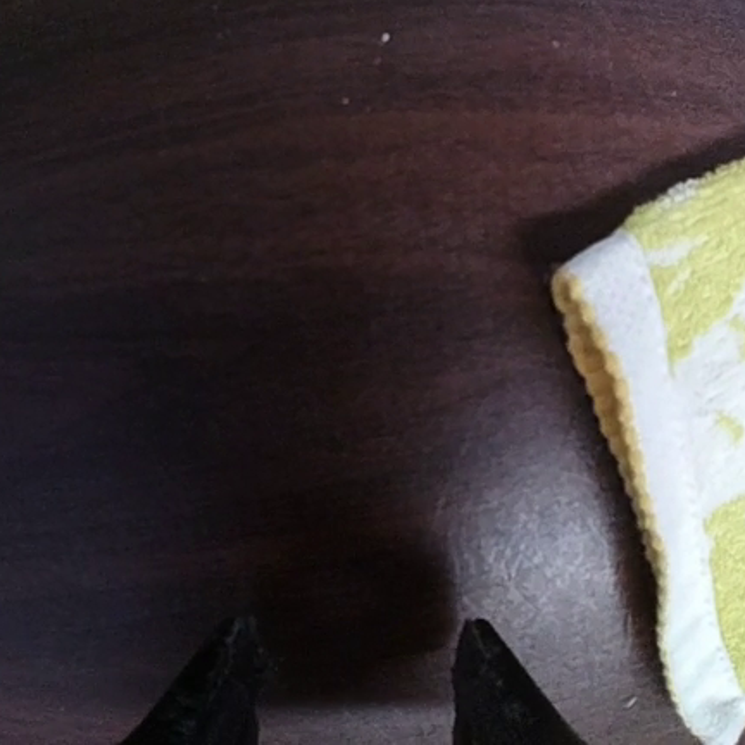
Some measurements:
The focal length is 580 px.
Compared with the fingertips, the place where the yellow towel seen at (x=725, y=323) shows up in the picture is higher.
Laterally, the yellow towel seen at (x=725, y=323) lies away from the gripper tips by 67 mm right.
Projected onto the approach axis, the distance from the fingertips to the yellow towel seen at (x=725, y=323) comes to 22 mm.
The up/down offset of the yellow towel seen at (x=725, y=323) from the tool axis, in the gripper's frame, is 54 mm up.
